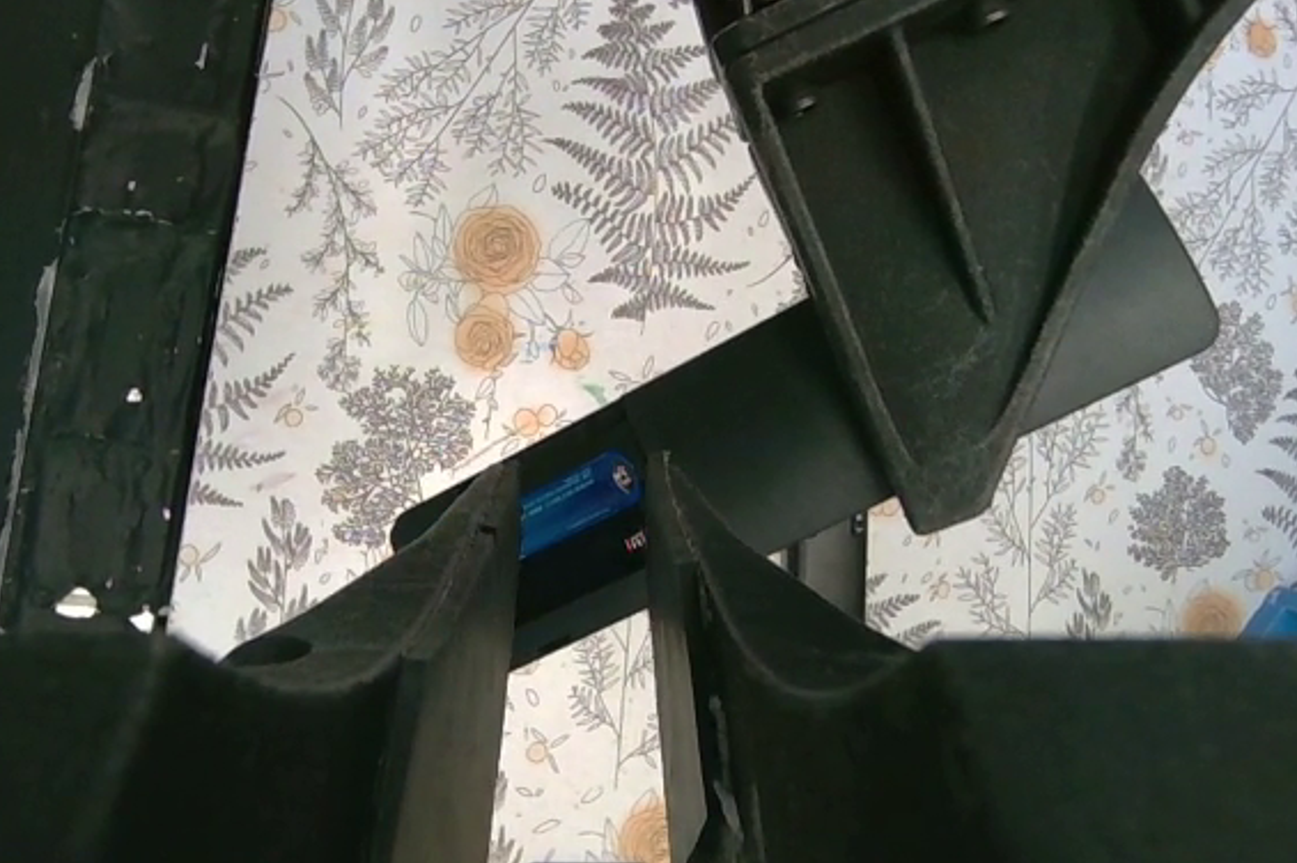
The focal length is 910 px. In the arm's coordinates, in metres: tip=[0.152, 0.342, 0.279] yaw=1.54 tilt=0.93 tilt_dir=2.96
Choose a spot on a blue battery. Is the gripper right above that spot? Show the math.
Blue battery: at (581, 494)
Where the gripper would land: (566, 474)
Gap right in the image ~ 0.003 m
Gap up in the image ~ -0.003 m
Image right, in the arm's axes = (cos(yaw), sin(yaw)) = (cos(1.54), sin(1.54)) = (0.031, 1.000)
Image up, in the arm's axes = (-sin(yaw), cos(yaw)) = (-1.000, 0.031)
Move = gap right * image right + gap up * image up = 0.003 * (0.031, 1.000) + (-0.003) * (-1.000, 0.031) = (0.003, 0.003) m
New position = tip + move = (0.152, 0.342) + (0.003, 0.003) = (0.155, 0.345) m
Length of the move = sqrt(0.003**2 + 0.003**2) = 0.004 m
Lined up (within 0.02 m)? 0.004 < 0.02, so yes
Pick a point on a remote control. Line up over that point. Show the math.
Remote control: at (774, 437)
Where the gripper would land: (566, 474)
Gap right in the image ~ 0.035 m
Gap up in the image ~ 0.007 m
Image right, in the arm's axes = (cos(yaw), sin(yaw)) = (cos(1.54), sin(1.54)) = (0.031, 1.000)
Image up, in the arm's axes = (-sin(yaw), cos(yaw)) = (-1.000, 0.031)
Move = gap right * image right + gap up * image up = 0.035 * (0.031, 1.000) + 0.007 * (-1.000, 0.031) = (-0.006, 0.035) m
New position = tip + move = (0.152, 0.342) + (-0.006, 0.035) = (0.146, 0.377) m
Length of the move = sqrt((-0.006)**2 + 0.035**2) = 0.036 m
Lined up to begin with (within 0.02 m)? 0.036 >= 0.02, so no
